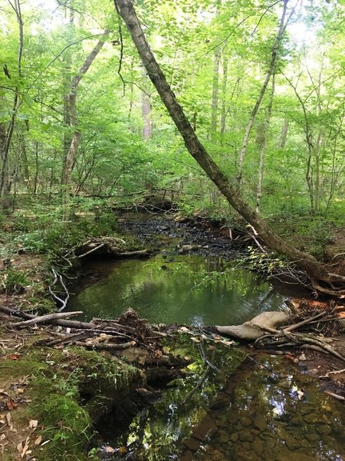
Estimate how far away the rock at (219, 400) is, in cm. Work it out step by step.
Edges: (211, 404), (228, 404)
True size ≈ 24.2 cm
Size in the image = 228 - 211 = 17 px
Focal length ≈ 300 px
Distance = focal length * true size / size in the image = 300 * 24.2 / 17 = 427.1 cm
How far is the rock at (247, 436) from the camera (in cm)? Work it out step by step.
Edges: (238, 436), (254, 436)
True size ≈ 19.5 cm
Size in the image = 254 - 238 = 16 px
Distance = focal length * true size / size in the image = 300 * 19.5 / 16 = 365.6 cm
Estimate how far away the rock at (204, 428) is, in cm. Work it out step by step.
Edges: (211, 418), (197, 438)
True size ≈ 31.1 cm
Size in the image = sqrt((211 - 197)^2 + (438 - 418)^2) = 24 px
Distance = focal length * true size / size in the image = 300 * 31.1 / 24 = 388.8 cm
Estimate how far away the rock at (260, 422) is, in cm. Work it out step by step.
Edges: (258, 413), (258, 430)
True size ≈ 22.9 cm
Size in the image = 430 - 413 = 17 px
Distance = focal length * true size / size in the image = 300 * 22.9 / 17 = 404.1 cm
